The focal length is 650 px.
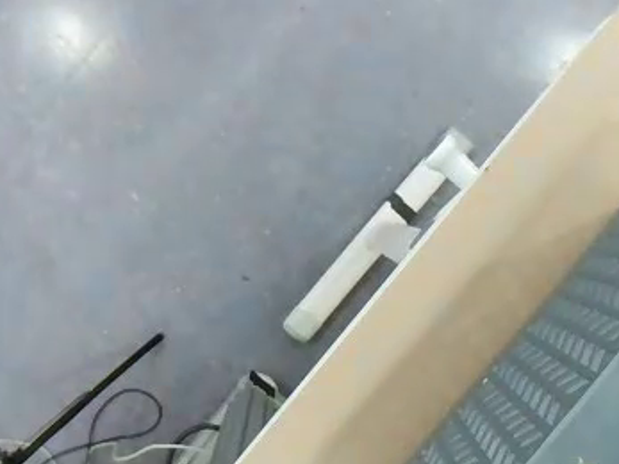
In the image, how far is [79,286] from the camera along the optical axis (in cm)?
125.7

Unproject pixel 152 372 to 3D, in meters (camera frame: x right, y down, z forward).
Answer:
(-0.325, 0.277, 1.272)

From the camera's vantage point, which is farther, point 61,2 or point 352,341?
point 61,2

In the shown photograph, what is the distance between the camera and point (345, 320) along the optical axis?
1269 mm

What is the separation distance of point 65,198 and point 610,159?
1098 millimetres

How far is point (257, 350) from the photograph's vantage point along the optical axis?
4.176 feet

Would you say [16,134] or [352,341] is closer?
[352,341]

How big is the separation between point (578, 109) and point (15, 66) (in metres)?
1.173

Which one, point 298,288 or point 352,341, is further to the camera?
point 298,288

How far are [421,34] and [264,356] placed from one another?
71.2cm

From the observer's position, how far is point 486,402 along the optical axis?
0.360 metres

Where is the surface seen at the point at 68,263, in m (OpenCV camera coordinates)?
(-0.491, 0.054, 1.252)

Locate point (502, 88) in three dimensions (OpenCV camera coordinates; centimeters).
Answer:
(38.2, -29.8, 124.9)

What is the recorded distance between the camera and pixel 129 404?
4.187 feet

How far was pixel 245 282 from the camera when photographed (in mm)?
1262

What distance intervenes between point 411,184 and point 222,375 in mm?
532

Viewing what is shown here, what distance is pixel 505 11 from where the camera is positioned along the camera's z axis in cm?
124.0

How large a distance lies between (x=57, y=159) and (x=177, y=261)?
32.3 centimetres

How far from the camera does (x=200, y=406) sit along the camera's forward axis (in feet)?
4.196

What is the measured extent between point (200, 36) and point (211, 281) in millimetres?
481

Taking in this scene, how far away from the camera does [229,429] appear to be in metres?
1.086
